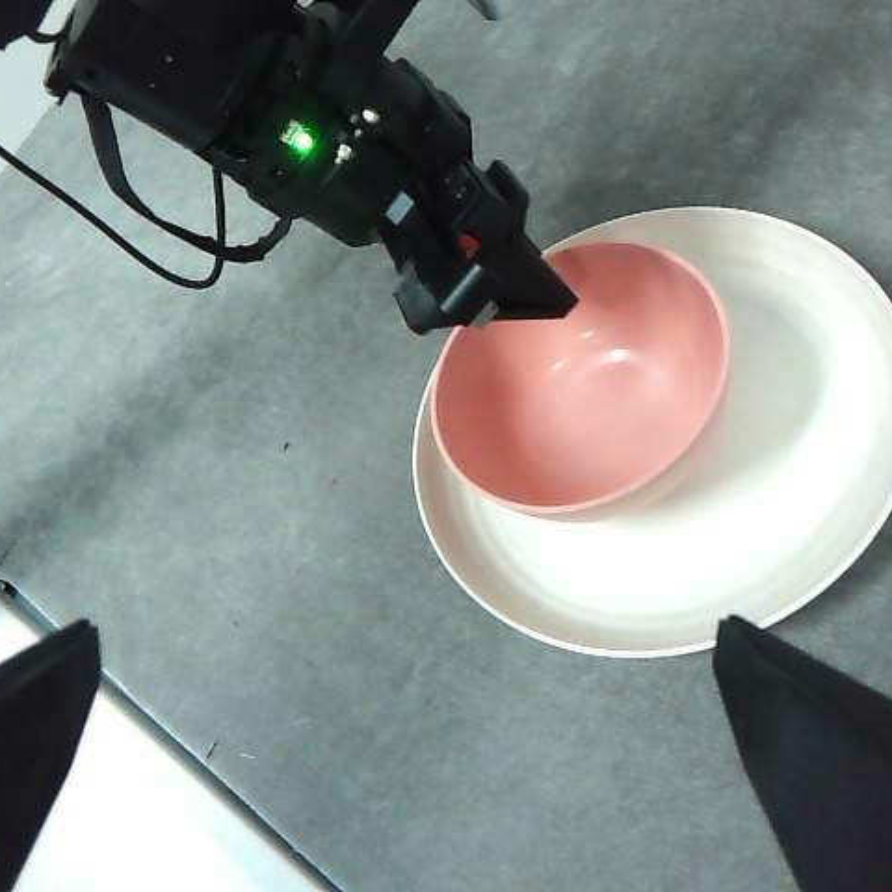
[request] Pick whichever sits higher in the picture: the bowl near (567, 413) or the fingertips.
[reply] the bowl near (567, 413)
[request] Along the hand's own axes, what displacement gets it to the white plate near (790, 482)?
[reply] 15 centimetres to the right / 6 centimetres down / 19 centimetres forward
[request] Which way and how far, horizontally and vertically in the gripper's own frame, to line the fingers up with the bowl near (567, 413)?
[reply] 7 centimetres to the right / 5 centimetres down
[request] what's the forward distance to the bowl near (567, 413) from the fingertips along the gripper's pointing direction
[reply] about 26 centimetres
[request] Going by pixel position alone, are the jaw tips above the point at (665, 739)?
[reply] yes
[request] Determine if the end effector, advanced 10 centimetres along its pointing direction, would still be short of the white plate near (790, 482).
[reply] yes
